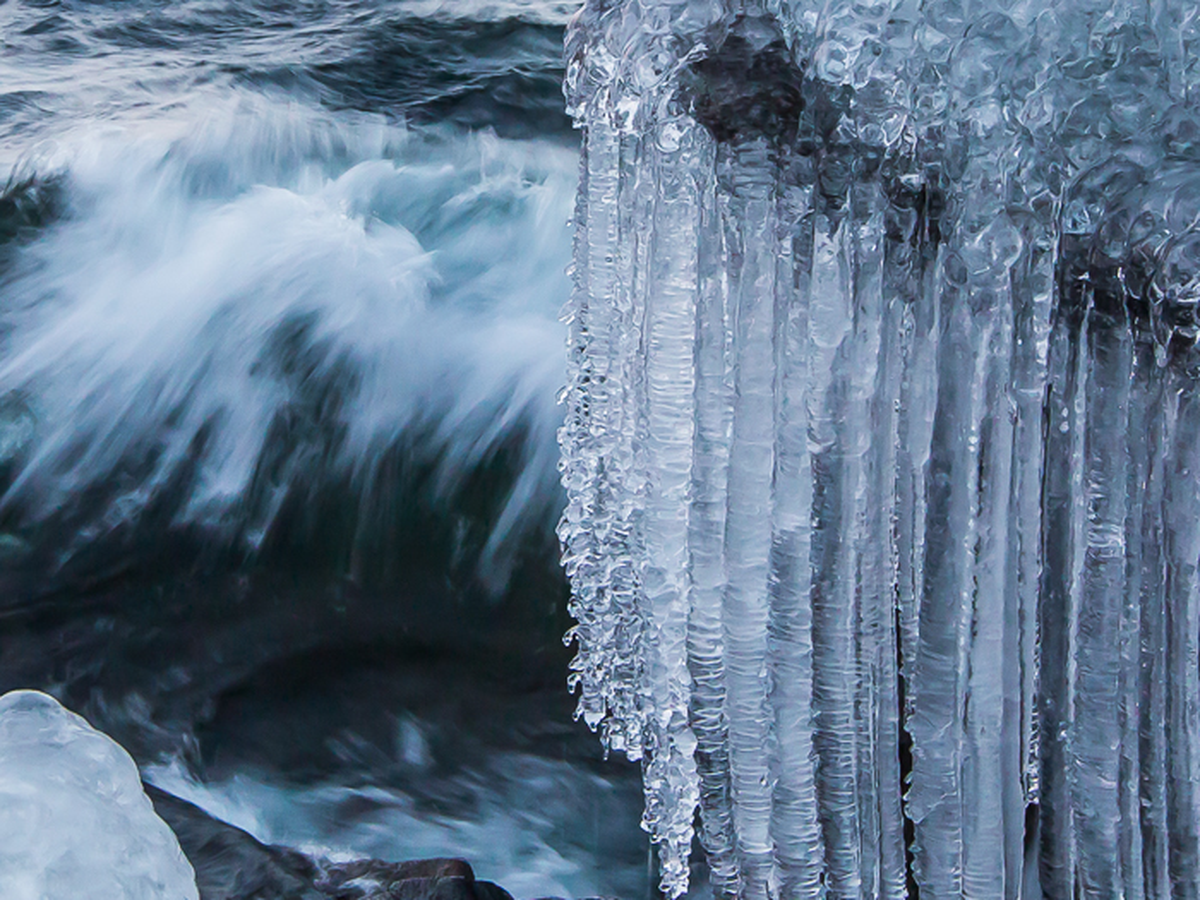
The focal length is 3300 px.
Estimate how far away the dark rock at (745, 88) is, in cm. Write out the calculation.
Edges: (743, 16), (743, 140)
True span ~ 9.7 cm
Span in the image = 140 - 16 = 124 px
Depth = focal length * true span / span in the image = 3300 * 9.7 / 124 = 258.1 cm
